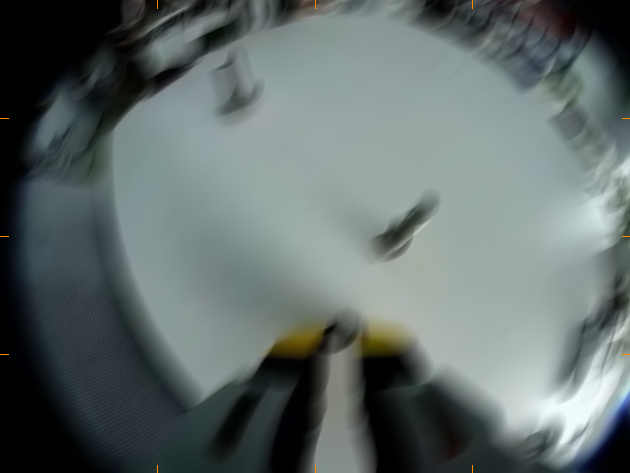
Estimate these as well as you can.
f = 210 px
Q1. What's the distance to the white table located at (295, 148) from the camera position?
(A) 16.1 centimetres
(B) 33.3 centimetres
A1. (A)

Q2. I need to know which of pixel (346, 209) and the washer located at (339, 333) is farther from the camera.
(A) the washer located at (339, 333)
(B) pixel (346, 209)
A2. (B)

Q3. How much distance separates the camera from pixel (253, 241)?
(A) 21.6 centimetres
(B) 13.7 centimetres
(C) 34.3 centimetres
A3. (B)

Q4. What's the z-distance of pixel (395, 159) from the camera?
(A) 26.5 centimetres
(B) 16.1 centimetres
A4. (B)

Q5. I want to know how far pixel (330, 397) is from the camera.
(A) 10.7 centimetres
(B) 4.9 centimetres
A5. (A)

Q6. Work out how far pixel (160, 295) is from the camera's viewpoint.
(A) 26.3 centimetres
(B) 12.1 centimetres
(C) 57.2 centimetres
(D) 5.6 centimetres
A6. (B)

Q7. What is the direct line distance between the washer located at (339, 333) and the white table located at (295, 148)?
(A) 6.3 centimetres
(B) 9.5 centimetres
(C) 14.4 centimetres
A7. (C)

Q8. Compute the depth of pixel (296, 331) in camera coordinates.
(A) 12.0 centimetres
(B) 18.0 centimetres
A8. (A)

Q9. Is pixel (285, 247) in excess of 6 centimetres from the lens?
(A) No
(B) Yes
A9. (B)

